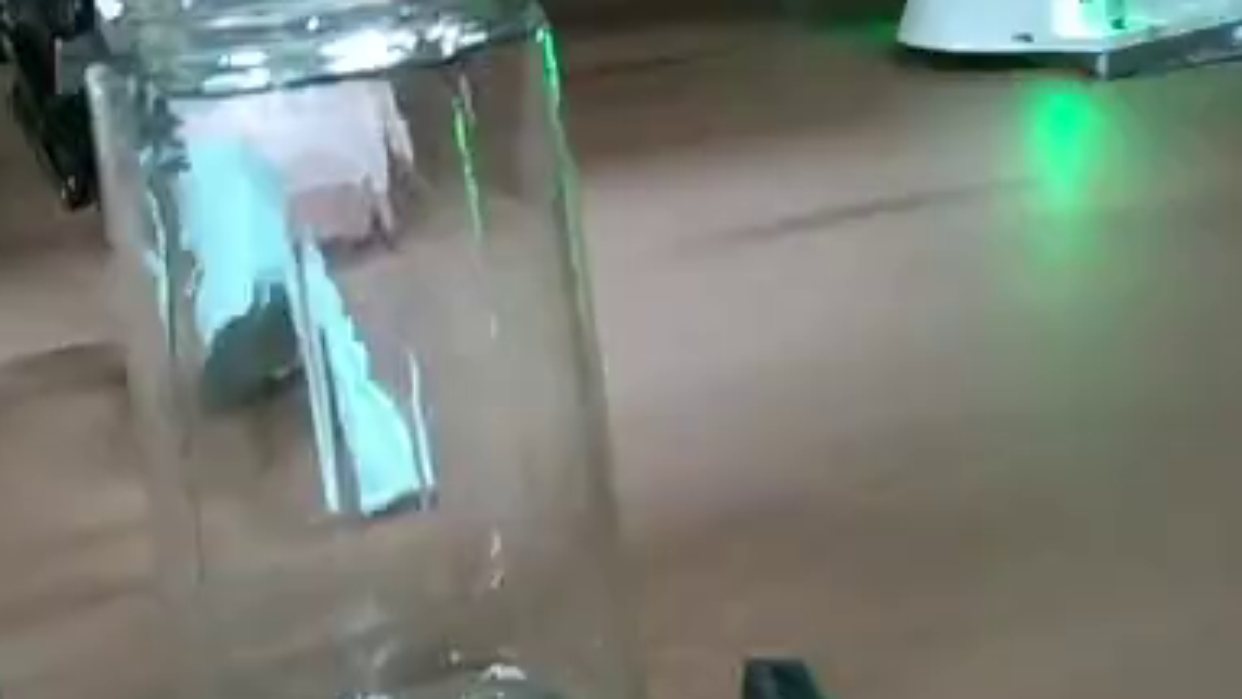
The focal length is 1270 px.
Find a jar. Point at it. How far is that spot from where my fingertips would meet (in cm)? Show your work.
Where the fingertips would meet: at (378, 677), depth ≈ 15.6 cm
Jar: at (326, 95), depth ≈ 16.5 cm
Ahead = object depth - fingertip depth = 16.5 - 15.6 = 0.9 cm
Right of the fingertips ≈ -0.7 cm
Down from the fingertips ≈ -7.3 cm
Straight-line distance = sqrt(ahead^2 + right^2 + down^2) = sqrt(0.9^2 + (-0.7)^2 + (-7.3)^2) = 7.4 cm
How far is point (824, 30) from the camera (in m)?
0.973
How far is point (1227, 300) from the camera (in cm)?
41.8
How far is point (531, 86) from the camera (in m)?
0.177
